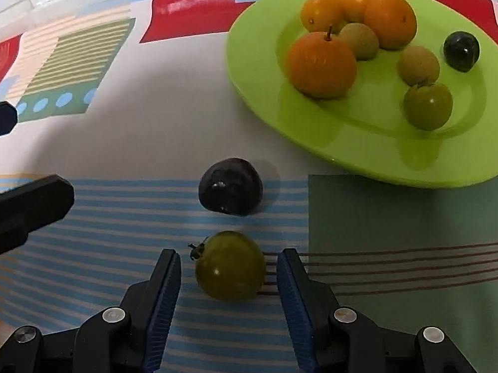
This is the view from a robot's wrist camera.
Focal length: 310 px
Operator: Which direction, right or left, gets the green plate located at [473, 161] over to the dark plum located at [230, 186]?
a. left
b. right
Robot: a
Operator: is the dark plum located at [230, 186] more than 0.7 inches across
a. Yes
b. No
Robot: a
Operator: in the image, relative to the green plate located at [473, 161], is the green fruit located at [230, 266] left or right?
a. right
b. left
Robot: b
Operator: To get the green fruit located at [230, 266] to the dark plum located at [230, 186], which way does it have to go in the frame: down or up?
a. up
b. down
Robot: a
